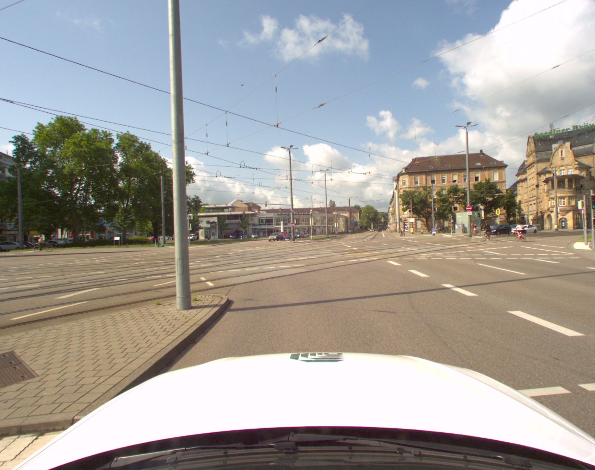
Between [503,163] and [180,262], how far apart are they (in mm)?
82600

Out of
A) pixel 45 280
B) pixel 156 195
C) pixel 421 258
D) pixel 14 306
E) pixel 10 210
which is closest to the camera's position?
pixel 14 306

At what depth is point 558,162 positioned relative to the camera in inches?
3004

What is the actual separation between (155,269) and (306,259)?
7543mm

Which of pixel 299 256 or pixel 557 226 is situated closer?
pixel 299 256

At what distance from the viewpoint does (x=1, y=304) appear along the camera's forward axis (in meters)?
8.14

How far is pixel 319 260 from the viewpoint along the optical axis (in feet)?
54.2

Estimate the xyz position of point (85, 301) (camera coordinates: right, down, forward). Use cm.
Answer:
(-498, 156, 791)

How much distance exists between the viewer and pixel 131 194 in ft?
188

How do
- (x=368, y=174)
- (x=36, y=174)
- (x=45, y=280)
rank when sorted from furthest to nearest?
(x=36, y=174)
(x=368, y=174)
(x=45, y=280)

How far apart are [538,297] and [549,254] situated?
42.8 ft

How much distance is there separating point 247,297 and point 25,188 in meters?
54.6

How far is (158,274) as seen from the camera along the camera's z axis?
1319 cm

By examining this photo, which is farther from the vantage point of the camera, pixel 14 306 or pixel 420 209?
pixel 420 209

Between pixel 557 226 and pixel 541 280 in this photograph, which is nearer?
pixel 541 280

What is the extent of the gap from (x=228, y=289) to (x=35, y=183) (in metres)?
53.0

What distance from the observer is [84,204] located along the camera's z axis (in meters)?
58.8

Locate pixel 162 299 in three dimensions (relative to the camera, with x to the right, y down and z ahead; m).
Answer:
(-3.15, 1.51, 7.79)

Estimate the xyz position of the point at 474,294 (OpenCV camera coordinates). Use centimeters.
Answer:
(427, 142, 757)

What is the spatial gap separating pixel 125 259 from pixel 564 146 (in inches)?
3780

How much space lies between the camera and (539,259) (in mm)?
14649

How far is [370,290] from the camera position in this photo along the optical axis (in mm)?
8310

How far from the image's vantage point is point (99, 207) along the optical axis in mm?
61038
